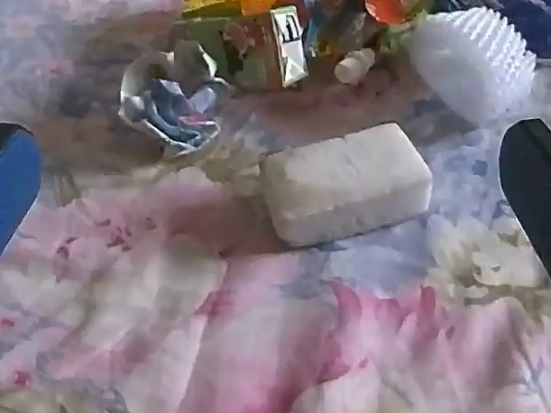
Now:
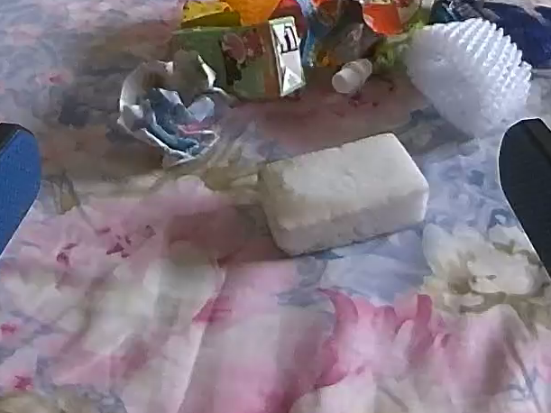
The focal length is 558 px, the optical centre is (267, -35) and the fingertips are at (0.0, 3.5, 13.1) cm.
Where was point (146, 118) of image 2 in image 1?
[147, 109]
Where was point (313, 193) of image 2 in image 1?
[315, 184]
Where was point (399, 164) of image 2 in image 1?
[402, 154]
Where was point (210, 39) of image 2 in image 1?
[211, 29]
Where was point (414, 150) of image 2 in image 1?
[417, 139]
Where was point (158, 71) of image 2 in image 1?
[159, 62]
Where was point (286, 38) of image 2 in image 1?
[288, 27]
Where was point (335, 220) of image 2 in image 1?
[338, 211]
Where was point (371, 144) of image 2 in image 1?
[374, 134]
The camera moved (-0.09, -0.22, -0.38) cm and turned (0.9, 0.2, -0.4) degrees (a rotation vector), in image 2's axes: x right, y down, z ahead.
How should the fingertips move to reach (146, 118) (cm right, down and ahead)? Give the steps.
In image 1: (147, 109)
Lens distortion: small
Corrected for the turn = (147, 109) rotated by (-0.9, -0.2, 0.4) degrees = (143, 118)
Disparity in x = 143 - 146 = -3 px, too small to triangulate
Estimated depth ~ 31.8 cm
Right of the camera ~ -7.2 cm
Down from the camera ~ 9.1 cm
From the fingertips = (right, down, depth) - fingertips = (-7.2, 9.1, 31.8) - (0.0, 3.5, 13.1) = (-7.2, 5.6, 18.7) cm
Between the fingers? no
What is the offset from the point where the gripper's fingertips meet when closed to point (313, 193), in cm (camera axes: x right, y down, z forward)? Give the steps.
In image 1: (315, 184)
Lens distortion: too large to triangulate
Estimated depth ~ 25.8 cm
Right of the camera ~ 2.3 cm
Down from the camera ~ 11.2 cm
From the fingertips = (right, down, depth) - fingertips = (2.3, 11.2, 25.8) - (0.0, 3.5, 13.1) = (2.3, 7.7, 12.7) cm
Between the fingers? no
